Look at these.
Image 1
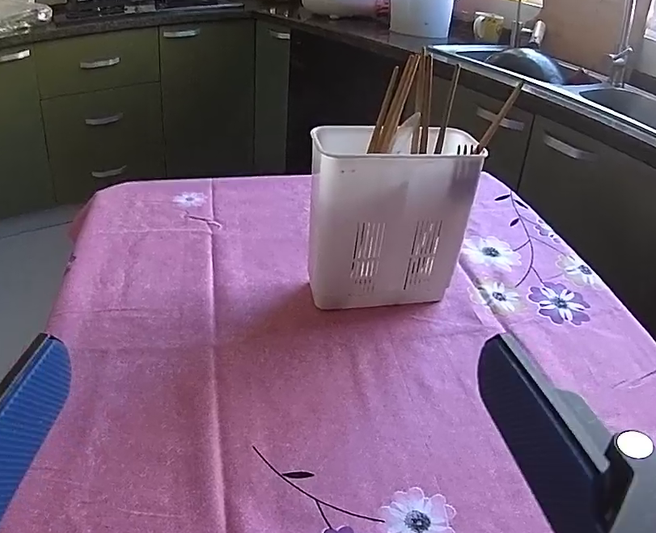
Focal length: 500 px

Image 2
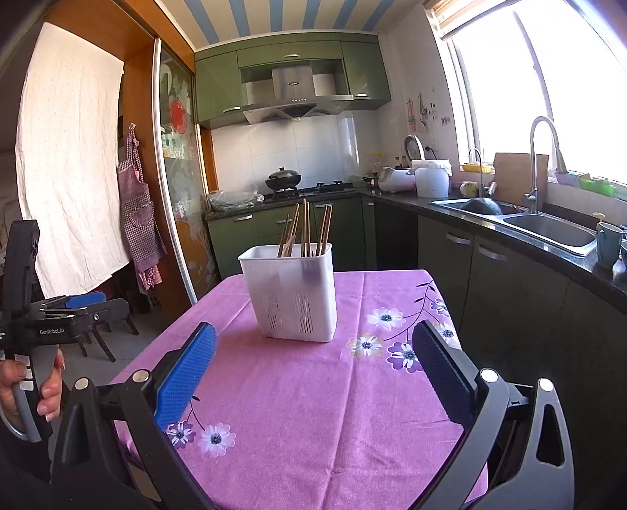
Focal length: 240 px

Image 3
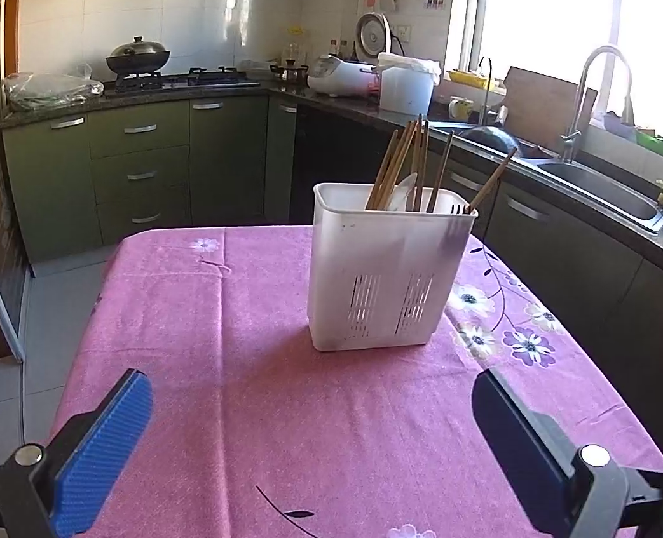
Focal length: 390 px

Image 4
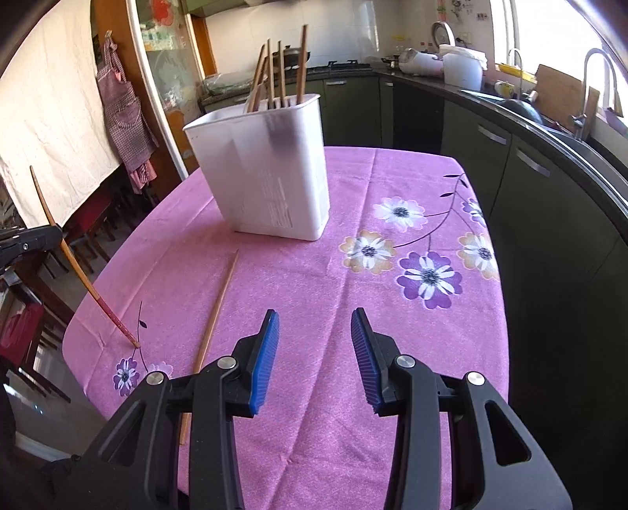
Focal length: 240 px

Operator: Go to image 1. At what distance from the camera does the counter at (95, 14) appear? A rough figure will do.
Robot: 62 inches or so.
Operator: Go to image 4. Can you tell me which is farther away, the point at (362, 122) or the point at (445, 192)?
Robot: The point at (362, 122).
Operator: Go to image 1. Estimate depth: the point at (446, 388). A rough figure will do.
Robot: 16 inches or so.
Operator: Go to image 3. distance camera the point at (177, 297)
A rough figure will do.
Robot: About 17 inches from the camera.
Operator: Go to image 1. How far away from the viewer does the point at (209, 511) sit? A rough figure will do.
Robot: I'd estimate 11 inches.
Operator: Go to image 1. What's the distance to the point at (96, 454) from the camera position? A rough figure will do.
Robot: I'd estimate 12 inches.
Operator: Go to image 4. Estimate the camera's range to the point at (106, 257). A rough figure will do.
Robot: I'd say 54 inches.
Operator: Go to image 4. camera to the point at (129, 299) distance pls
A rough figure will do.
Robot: It's 10 inches away.
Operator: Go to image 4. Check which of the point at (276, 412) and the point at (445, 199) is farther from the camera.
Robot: the point at (445, 199)
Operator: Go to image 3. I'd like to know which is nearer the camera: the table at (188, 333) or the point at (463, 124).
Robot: The table at (188, 333), I think.
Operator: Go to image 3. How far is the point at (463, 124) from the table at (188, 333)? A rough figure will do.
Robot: Looks like 51 inches.
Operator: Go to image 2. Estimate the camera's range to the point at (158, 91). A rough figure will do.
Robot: 38 inches or so.
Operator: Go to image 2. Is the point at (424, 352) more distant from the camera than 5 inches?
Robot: No
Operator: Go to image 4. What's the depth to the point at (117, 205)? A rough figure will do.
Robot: Looks like 60 inches.
